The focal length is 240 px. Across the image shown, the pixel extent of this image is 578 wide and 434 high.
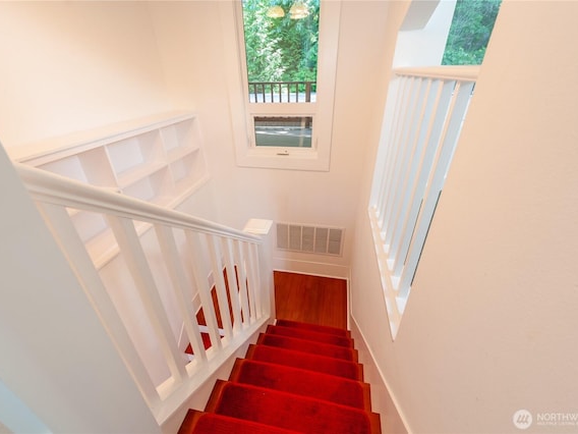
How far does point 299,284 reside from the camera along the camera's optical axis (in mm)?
3039

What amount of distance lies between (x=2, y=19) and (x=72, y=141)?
614 millimetres

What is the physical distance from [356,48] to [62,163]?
220cm

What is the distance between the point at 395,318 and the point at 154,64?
8.83 ft

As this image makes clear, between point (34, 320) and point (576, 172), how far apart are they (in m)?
0.80

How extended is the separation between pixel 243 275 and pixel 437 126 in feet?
3.81

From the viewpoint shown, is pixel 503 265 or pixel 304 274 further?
pixel 304 274

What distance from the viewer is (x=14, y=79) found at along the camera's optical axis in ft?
3.94

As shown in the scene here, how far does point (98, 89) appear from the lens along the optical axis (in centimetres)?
165

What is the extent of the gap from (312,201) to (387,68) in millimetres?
1366

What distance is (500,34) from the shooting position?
0.49 meters

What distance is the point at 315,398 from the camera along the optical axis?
1239 millimetres

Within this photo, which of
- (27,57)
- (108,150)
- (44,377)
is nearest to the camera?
(44,377)

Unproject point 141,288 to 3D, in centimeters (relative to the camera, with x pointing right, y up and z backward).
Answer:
(-43, -21, -70)

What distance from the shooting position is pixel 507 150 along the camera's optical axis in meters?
0.45

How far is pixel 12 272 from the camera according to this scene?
329 millimetres

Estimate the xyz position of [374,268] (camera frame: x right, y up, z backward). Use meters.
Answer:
(0.53, -0.32, -1.54)

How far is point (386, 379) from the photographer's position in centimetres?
110

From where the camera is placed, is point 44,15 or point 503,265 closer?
point 503,265

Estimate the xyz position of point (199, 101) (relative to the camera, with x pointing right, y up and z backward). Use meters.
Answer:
(-0.88, 1.14, -2.36)

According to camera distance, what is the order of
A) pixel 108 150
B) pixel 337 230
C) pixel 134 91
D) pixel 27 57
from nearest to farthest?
pixel 27 57 → pixel 108 150 → pixel 134 91 → pixel 337 230

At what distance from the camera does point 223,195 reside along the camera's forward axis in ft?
9.31
